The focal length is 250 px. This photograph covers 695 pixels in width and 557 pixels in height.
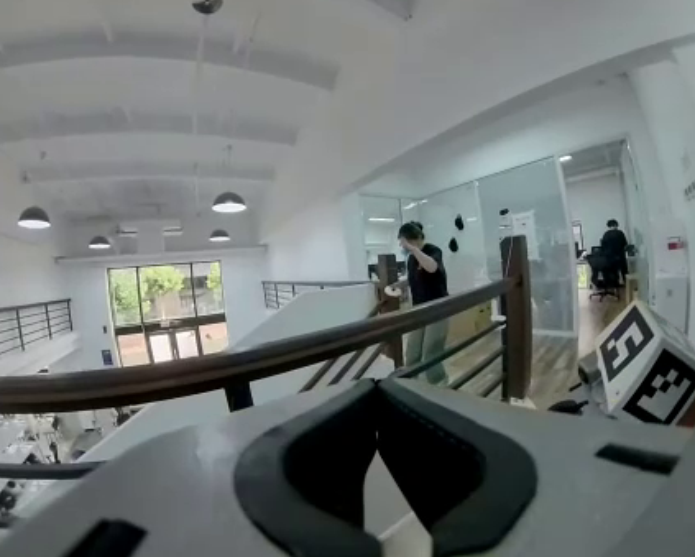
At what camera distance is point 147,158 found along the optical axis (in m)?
3.936

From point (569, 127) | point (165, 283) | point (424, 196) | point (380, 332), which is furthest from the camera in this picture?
point (165, 283)

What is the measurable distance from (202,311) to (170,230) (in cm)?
231.7

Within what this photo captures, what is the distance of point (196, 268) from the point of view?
623.9 centimetres

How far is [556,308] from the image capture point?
9.040 ft

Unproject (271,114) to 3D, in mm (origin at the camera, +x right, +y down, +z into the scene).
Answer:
(-1322, -2732, 3607)

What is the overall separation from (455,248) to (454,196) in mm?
942

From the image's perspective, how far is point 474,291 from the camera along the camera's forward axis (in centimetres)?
107.5

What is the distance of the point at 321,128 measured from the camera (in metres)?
3.461

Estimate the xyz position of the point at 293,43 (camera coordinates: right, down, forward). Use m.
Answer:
(-0.716, -2.776, 2.218)

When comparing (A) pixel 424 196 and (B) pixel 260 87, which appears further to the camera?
(A) pixel 424 196

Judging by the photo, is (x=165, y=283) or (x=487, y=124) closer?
(x=487, y=124)

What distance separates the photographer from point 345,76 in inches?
109.97

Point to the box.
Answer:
(648, 365)

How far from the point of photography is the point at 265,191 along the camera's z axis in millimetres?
6056

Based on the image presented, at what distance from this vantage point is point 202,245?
6.079 m

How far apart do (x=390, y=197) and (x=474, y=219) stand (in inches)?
63.13

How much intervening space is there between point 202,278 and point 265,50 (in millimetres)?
5731
